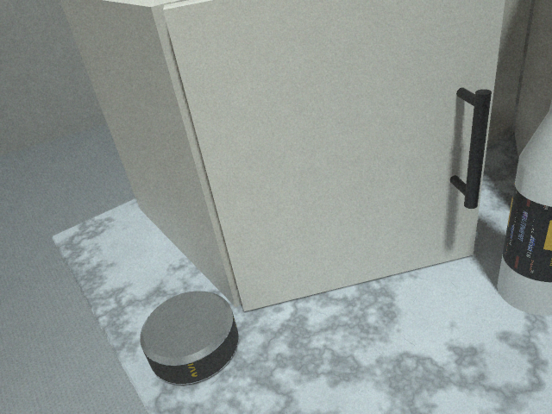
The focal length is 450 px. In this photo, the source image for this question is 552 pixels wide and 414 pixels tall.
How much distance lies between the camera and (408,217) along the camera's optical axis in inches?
16.60

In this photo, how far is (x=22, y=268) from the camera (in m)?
2.164

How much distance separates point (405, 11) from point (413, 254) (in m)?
0.231

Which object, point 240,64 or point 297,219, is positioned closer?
point 240,64

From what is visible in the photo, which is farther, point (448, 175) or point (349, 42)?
point (448, 175)

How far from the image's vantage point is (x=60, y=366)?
1627mm

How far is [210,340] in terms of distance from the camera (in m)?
0.381

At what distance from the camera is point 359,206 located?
15.90 inches

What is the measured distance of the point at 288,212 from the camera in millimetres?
393

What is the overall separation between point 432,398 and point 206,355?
0.600ft

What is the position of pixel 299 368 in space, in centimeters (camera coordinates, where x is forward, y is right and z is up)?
(38.5, 2.0, -13.9)

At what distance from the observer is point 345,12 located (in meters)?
0.312

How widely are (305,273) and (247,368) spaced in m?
0.103

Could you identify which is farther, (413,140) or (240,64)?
(413,140)

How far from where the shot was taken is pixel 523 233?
36.4cm

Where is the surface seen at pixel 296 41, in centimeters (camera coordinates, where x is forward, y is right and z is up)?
(31.7, 1.4, 11.7)

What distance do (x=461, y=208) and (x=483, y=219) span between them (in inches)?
4.19
